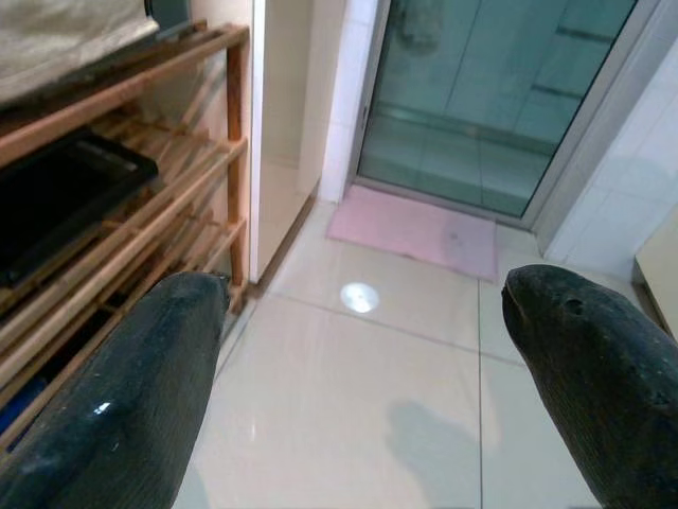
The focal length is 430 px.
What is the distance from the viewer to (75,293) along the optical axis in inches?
19.00

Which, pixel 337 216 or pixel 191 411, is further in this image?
pixel 337 216

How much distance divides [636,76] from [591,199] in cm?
30.5

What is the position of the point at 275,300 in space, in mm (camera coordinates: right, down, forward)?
(-143, 126, 1017)

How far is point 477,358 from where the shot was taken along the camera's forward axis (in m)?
0.973

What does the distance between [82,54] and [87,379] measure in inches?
16.30

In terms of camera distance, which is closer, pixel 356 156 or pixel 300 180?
pixel 300 180

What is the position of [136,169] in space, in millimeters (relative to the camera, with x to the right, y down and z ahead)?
(-272, -106, 582)

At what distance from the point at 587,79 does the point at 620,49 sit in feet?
0.352

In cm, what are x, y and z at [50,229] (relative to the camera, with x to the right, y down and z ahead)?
(-31.6, -2.0, 47.3)

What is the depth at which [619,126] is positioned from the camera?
1.036 metres

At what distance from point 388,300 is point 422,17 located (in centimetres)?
80.5

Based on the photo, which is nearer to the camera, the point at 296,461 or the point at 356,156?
the point at 296,461

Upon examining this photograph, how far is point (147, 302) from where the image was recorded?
76 mm

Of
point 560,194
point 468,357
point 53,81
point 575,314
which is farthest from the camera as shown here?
point 560,194

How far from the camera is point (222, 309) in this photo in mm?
97

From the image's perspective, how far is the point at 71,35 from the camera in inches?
14.37

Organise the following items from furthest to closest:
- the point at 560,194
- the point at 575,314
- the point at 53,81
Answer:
the point at 560,194 > the point at 53,81 > the point at 575,314

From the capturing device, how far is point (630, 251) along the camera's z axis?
1.175 meters

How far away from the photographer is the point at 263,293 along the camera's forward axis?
1027mm

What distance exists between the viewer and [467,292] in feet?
3.681

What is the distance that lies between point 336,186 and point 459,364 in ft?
2.088

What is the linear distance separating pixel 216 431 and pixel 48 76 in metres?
0.650
